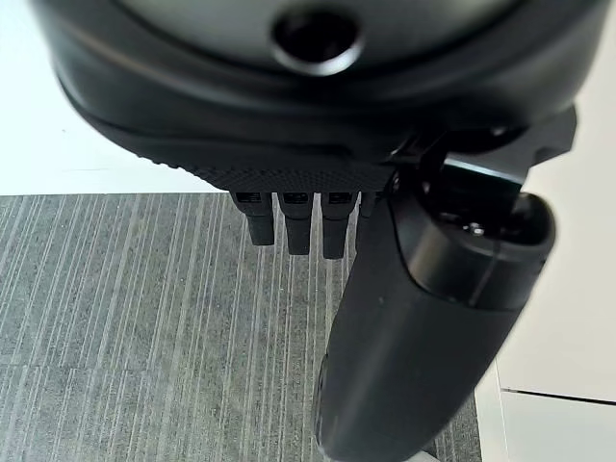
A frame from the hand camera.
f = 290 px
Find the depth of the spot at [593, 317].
27.7 cm

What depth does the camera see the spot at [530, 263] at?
5.6 cm

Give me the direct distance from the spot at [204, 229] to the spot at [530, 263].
66.6 cm

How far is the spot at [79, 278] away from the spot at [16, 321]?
15.1 cm

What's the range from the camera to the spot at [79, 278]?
62.8 cm

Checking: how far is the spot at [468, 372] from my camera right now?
6.7 cm

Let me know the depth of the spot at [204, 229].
64.9 cm

